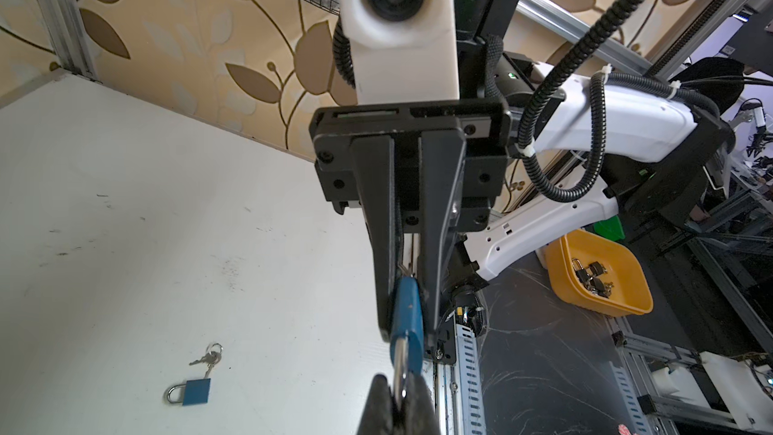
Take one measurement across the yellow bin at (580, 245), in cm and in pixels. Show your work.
True size ≈ 25.3 cm
Opposite edges: (544, 256), (649, 291)
Size in pixels = sqrt((649 - 544)^2 + (291 - 256)^2) = 111 px
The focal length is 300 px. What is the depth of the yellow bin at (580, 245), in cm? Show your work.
Distance = focal length * true size / size in pixels = 300 * 25.3 / 111 = 68.4 cm
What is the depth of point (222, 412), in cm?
35.7
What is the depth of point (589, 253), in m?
0.774
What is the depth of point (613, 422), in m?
0.556
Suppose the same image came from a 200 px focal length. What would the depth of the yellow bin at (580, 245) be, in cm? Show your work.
Distance = focal length * true size / size in pixels = 200 * 25.3 / 111 = 45.6 cm
